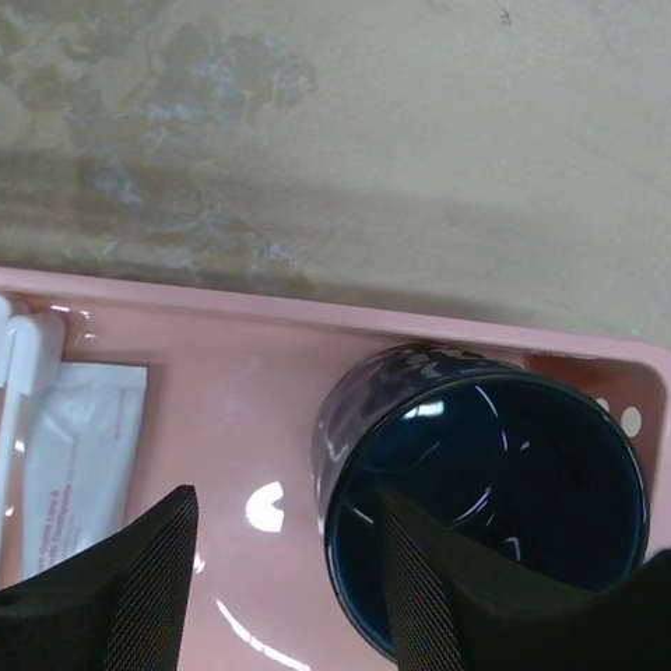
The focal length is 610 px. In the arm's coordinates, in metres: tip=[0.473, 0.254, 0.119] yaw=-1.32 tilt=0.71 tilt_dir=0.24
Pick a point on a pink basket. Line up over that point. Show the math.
Pink basket: at (246, 355)
Spot straight below the gripper: (283, 427)
Error right in the image ≈ -0.014 m
Error up in the image ≈ 0.029 m
Image right, in the arm's axes = (cos(yaw), sin(yaw)) = (cos(-1.32), sin(-1.32)) = (0.248, -0.969)
Image up, in the arm's axes = (-sin(yaw), cos(yaw)) = (0.969, 0.248)
Move = error right × image right + error up × image up = -0.014 × (0.248, -0.969) + 0.029 × (0.969, 0.248) = (0.025, 0.021) m
Goal = tip + move = (0.473, 0.254) + (0.025, 0.021) = (0.498, 0.275) m
Distance to move = √(0.025² + 0.021²) = 0.033 m
Lined up already (within 0.02 m)? 0.033 ≥ 0.02, so no
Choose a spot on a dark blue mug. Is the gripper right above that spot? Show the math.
Dark blue mug: at (452, 427)
Spot straight below the gripper: (283, 427)
Error right in the image ≈ 0.066 m
Error up in the image ≈ 0.002 m
Image right, in the arm's axes = (cos(yaw), sin(yaw)) = (cos(-1.32), sin(-1.32)) = (0.248, -0.969)
Image up, in the arm's axes = (-sin(yaw), cos(yaw)) = (0.969, 0.248)
Move = error right × image right + error up × image up = 0.066 × (0.248, -0.969) + 0.002 × (0.969, 0.248) = (0.018, -0.063) m
Goal = tip + move = (0.473, 0.254) + (0.018, -0.063) = (0.491, 0.191) m
Distance to move = √(0.018² + (-0.063)²) = 0.066 m
Lined up (within 0.02 m)? 0.066 ≥ 0.02, so no
